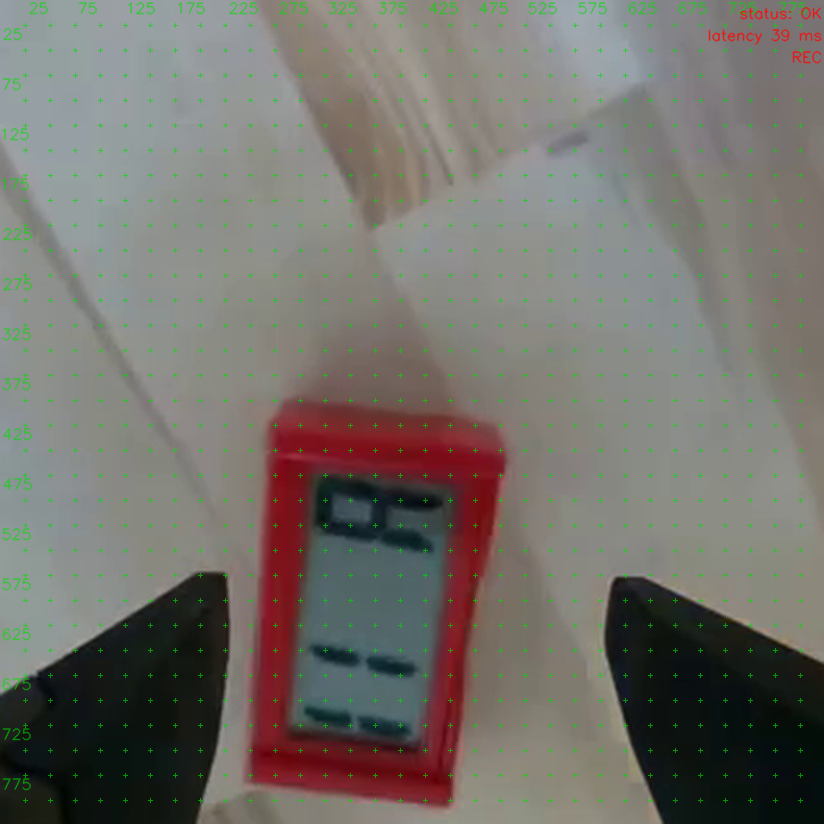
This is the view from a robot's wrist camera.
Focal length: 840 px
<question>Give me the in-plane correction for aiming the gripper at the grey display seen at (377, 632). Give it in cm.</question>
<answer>0.5 left, 1.5 down</answer>
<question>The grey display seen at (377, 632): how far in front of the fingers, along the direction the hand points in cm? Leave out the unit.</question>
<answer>1.8</answer>
